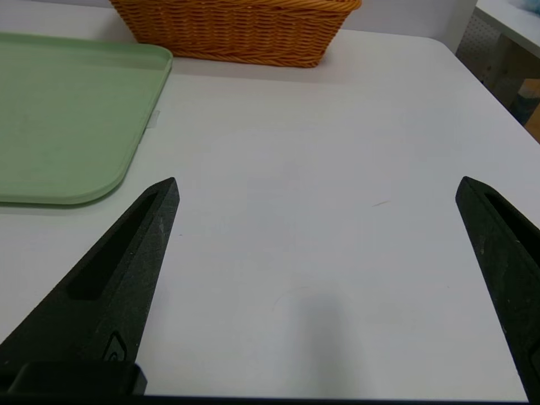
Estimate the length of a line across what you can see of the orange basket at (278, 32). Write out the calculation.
Actual size ≈ 23.5 cm
Edge pixels: (133, 33), (335, 33)
Apparent size = 335 − 133 = 202 px
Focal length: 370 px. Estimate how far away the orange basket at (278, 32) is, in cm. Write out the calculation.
Depth = focal length × actual size ÷ apparent size = 370 × 23.5 ÷ 202 = 43.0 cm
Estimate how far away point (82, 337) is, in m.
0.06
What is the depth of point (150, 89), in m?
0.38
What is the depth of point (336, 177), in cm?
30.6
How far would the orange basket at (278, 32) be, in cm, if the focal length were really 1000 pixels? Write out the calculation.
Depth = focal length × actual size ÷ apparent size = 1000 × 23.5 ÷ 202 = 116.3 cm
